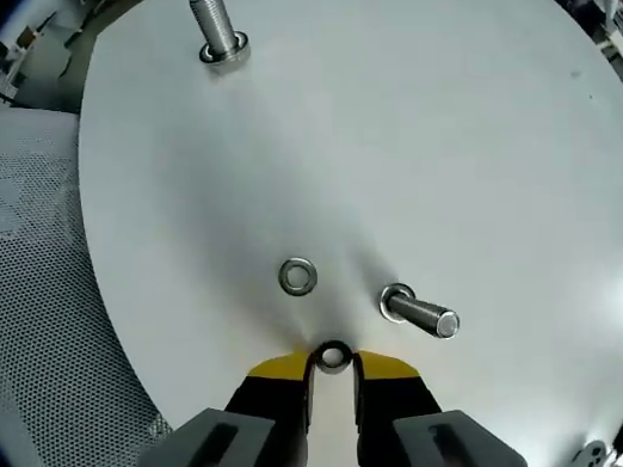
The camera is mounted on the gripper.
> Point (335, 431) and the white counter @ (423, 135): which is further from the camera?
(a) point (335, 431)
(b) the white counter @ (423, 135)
b
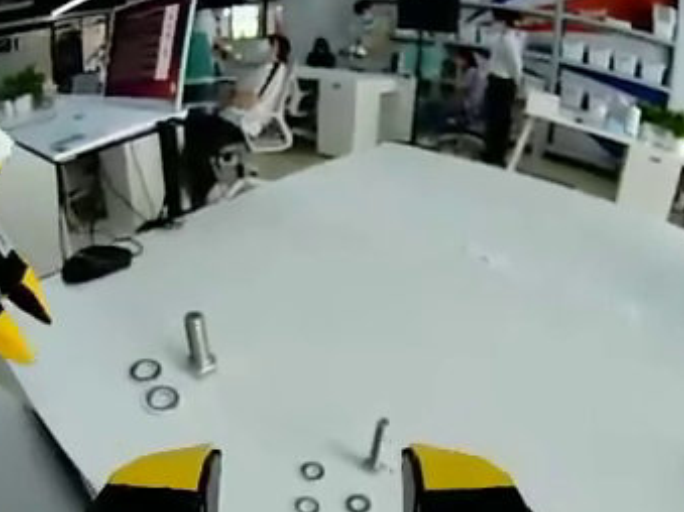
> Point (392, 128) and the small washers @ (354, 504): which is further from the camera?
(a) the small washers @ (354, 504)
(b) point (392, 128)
b
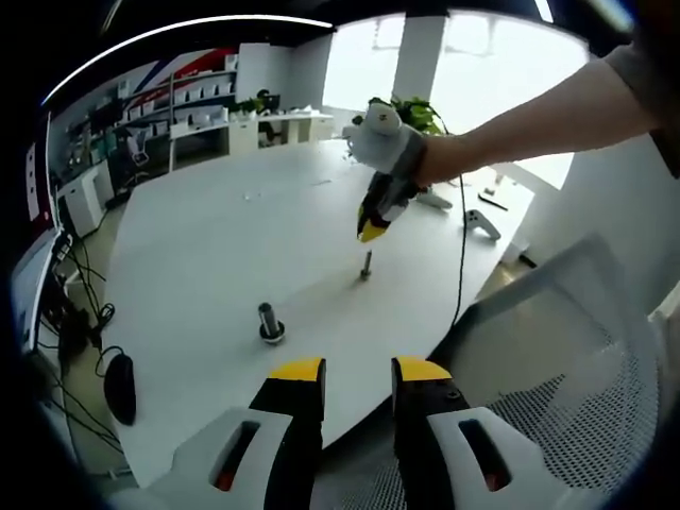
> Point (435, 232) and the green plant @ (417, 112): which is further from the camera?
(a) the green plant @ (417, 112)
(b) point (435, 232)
a
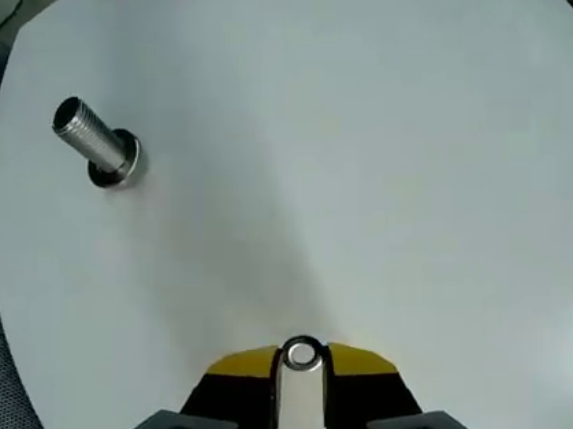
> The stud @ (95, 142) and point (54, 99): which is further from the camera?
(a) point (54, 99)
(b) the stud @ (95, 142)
a
